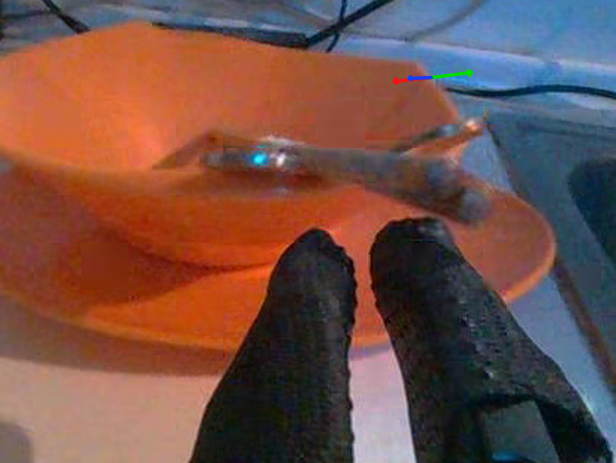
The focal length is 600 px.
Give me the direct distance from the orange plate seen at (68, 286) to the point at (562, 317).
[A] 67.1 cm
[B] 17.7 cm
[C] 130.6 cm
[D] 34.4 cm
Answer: [B]
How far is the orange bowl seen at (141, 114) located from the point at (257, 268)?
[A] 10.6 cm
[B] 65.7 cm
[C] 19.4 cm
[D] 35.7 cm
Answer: [A]
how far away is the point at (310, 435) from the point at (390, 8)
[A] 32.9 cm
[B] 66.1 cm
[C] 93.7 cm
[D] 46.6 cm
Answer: [D]
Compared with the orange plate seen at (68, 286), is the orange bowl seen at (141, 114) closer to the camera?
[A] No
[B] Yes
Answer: [A]
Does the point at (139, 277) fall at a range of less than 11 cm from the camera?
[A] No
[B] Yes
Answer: [A]
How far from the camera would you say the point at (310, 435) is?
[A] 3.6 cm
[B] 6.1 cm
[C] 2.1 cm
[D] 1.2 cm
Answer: [B]
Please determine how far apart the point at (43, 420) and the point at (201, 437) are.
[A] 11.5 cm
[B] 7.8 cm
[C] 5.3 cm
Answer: [A]
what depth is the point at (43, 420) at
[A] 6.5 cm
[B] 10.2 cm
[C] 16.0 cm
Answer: [C]
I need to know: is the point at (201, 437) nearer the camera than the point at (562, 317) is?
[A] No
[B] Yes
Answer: [B]
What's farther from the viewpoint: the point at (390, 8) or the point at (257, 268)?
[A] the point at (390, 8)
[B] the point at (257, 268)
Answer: [A]
